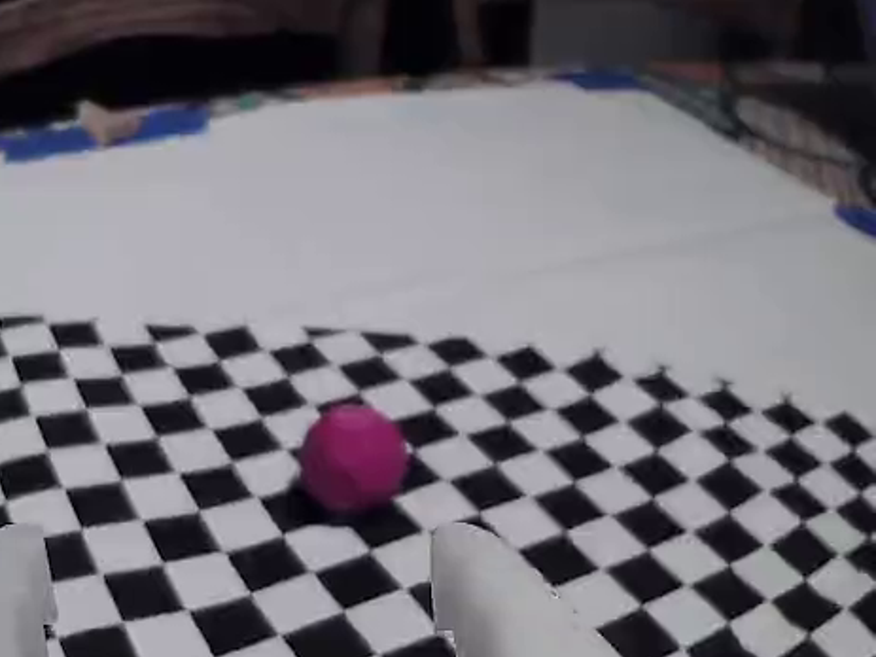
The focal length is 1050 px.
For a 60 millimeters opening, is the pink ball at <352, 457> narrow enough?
yes
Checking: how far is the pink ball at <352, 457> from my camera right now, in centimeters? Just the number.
31.4
